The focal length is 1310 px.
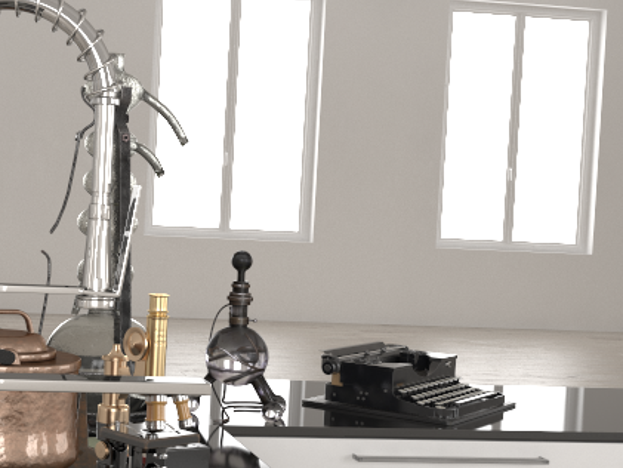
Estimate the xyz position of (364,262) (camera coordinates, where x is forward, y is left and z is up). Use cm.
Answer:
(1387, -54, -30)

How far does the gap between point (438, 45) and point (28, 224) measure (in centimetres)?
468

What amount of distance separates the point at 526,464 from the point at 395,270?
37.6 ft

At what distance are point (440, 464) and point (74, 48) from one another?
1095 centimetres

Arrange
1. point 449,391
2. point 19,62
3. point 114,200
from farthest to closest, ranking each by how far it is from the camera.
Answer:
point 19,62 → point 449,391 → point 114,200

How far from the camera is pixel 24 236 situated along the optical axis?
42.0 ft

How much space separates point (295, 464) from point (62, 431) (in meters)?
1.08

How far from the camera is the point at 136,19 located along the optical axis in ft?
42.8

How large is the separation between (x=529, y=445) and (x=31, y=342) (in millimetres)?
1386

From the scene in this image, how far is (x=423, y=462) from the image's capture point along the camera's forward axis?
247cm

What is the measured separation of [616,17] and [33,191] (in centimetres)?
653

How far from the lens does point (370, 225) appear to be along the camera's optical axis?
546 inches

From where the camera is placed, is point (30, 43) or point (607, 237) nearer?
point (30, 43)

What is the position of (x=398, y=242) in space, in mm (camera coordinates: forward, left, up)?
(13971, -898, -85)

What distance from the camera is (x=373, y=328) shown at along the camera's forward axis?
13.5m

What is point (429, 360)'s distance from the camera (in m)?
2.84

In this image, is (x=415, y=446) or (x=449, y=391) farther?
(x=449, y=391)

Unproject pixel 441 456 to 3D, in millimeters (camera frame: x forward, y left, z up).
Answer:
(2480, -238, -413)

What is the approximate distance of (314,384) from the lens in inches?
116

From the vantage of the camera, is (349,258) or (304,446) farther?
(349,258)

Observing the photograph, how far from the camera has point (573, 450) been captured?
2557 mm

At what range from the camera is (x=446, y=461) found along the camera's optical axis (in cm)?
244

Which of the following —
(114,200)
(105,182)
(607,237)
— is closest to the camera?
(105,182)
